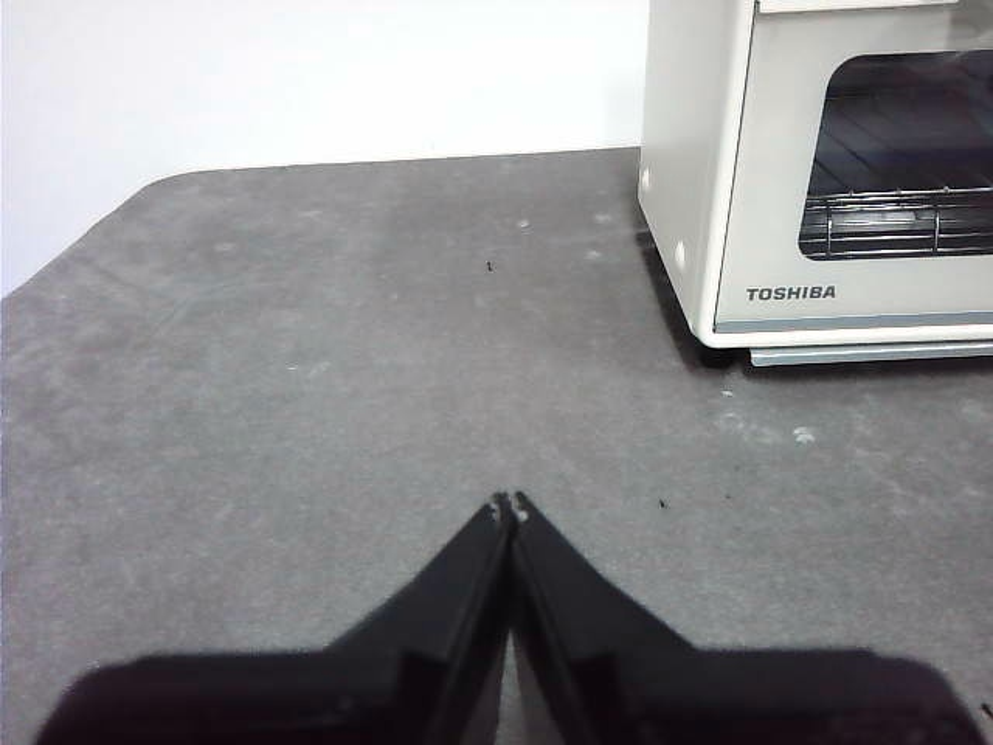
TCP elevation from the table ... 12.1 centimetres
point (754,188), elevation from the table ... 10.6 centimetres
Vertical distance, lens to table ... 21.4 centimetres
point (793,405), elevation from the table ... 0.0 centimetres
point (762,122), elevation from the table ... 13.4 centimetres
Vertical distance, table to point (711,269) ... 6.7 centimetres
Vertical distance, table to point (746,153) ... 12.1 centimetres
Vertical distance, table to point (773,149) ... 12.2 centimetres
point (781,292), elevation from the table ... 5.3 centimetres
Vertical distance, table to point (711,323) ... 3.8 centimetres
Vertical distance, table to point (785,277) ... 6.1 centimetres
